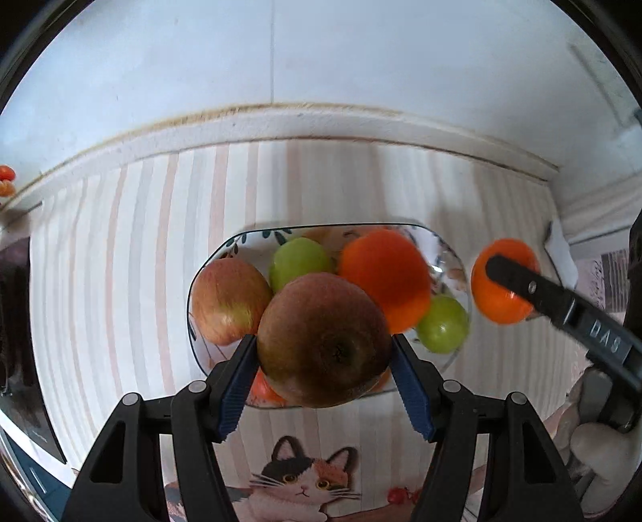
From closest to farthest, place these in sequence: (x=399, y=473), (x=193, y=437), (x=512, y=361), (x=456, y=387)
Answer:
1. (x=193, y=437)
2. (x=456, y=387)
3. (x=399, y=473)
4. (x=512, y=361)

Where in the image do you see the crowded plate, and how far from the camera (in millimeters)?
[224,250], 202 millimeters

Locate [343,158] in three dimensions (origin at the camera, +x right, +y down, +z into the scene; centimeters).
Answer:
(2.4, -13.0, 25.8)

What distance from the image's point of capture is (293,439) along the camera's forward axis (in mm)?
211

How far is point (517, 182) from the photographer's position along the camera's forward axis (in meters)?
0.307

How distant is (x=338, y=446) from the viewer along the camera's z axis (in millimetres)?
215

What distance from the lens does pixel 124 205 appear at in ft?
0.703

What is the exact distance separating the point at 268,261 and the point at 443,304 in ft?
0.525

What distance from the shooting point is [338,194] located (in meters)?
0.252

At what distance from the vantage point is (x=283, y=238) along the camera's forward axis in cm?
21.3

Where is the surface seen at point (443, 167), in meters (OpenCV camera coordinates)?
(0.163, -0.141, 0.279)

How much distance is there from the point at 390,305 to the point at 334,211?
0.406ft

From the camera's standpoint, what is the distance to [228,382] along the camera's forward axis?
7.3 cm

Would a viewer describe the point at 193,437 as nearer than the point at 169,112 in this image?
Yes

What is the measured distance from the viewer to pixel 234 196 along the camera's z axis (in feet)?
0.772

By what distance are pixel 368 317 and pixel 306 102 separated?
0.231 meters

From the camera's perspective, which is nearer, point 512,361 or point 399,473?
point 399,473

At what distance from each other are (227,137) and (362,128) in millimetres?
154

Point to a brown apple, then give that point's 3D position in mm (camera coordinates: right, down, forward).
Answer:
[323, 339], at (0, 24, 88)
